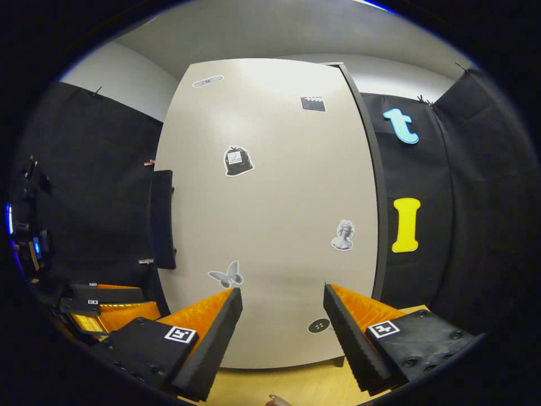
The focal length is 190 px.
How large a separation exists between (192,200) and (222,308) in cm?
22.4

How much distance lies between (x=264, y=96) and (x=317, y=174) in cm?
20.5

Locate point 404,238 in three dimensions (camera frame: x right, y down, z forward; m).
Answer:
(0.669, 0.199, 0.711)

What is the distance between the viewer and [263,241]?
0.887 ft

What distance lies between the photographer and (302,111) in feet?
0.933

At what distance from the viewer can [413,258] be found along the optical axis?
0.682m

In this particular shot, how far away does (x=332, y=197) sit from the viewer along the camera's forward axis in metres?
0.266

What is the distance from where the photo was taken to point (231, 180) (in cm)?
28.3

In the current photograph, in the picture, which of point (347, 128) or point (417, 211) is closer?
point (347, 128)

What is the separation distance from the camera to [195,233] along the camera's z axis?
280mm

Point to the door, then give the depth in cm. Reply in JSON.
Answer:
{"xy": [274, 186], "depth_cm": 27.6}

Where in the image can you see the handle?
(163, 220)

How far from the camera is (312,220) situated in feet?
0.873

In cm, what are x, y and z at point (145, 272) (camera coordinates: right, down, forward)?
(-79.7, 48.7, 87.0)

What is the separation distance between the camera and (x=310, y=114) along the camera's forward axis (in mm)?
282

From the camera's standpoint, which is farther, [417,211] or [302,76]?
[417,211]

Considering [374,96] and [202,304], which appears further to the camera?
[374,96]

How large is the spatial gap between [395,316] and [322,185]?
228 mm

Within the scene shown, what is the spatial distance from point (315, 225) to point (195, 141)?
0.268 meters
